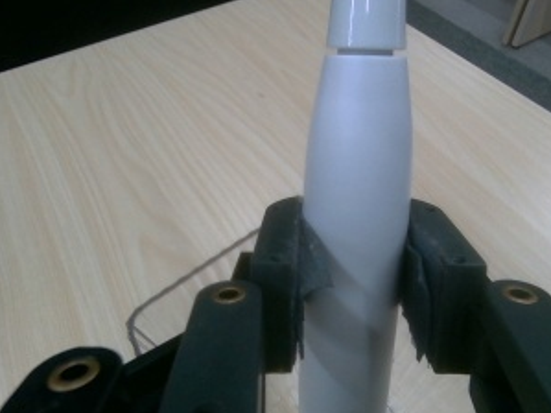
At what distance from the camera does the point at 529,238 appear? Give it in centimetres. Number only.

26.2

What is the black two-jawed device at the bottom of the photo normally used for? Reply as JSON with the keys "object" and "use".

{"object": "gripper", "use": "grasping and holding things"}

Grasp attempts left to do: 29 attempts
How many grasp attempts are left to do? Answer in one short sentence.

There are 29 grasp attempts left to do.

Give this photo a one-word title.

Grasp

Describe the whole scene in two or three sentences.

A black two-fingered gripper holds a smooth, slim white object upright between its padded jaws. Behind it is a surface with a pale wood grain, with a thin dark cord-like line lying on it. Part of a grey floor shows in the top right corner.

